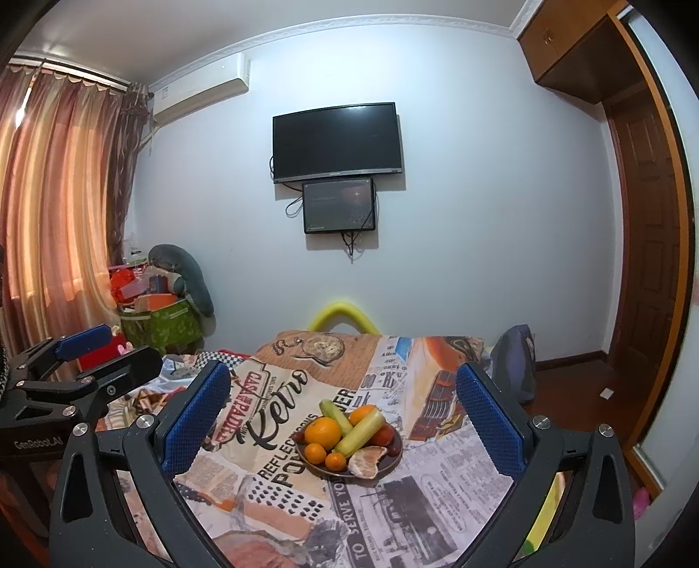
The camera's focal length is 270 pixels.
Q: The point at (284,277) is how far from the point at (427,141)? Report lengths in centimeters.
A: 117.1 cm.
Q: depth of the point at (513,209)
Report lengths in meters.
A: 1.313 m.
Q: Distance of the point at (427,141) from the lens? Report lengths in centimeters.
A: 132.1 cm.
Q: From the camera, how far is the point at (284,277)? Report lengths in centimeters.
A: 161.3 cm.
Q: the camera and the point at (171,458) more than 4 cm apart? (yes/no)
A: Yes.
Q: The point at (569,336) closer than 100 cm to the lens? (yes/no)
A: No.
